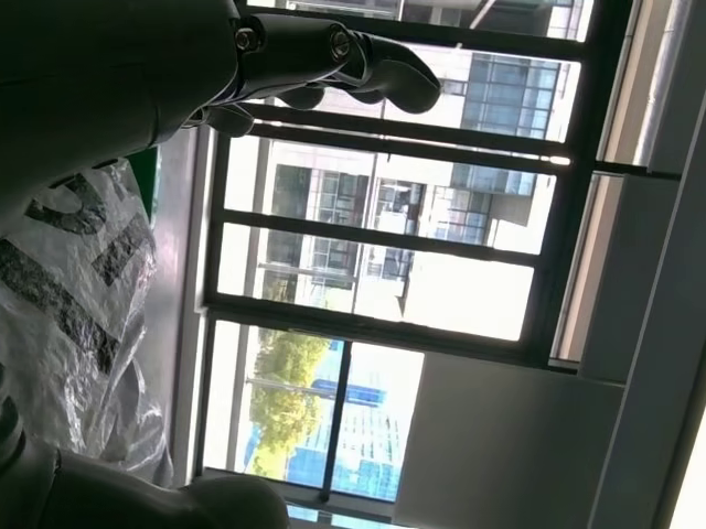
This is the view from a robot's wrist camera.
1. camera to the spot at pixel x=583, y=117 distance pls
(in feet)
Roughly 6.2 ft from the viewpoint.
2. depth from camera for the spot at pixel x=510, y=268
(in feet)
I'd say 6.6 ft.
3. Find the depth of the spot at pixel x=471, y=136. (in feet)
It's about 6.3 ft away.
4. The spot at pixel x=427, y=428: less than 10 ft from camera? (yes/no)
yes
